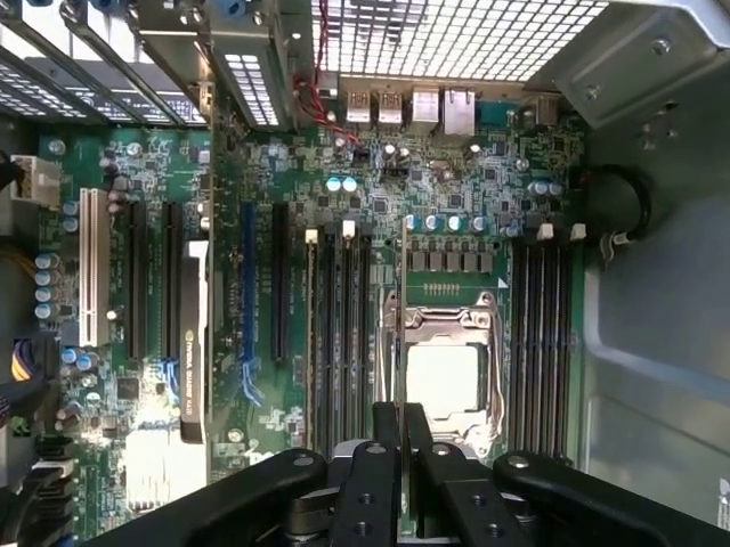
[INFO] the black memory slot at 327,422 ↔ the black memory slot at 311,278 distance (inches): 3
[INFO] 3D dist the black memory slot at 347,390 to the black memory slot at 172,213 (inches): 6
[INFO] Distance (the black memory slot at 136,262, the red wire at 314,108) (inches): 5
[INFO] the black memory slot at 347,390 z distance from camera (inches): 10
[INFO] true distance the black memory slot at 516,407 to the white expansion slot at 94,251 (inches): 10
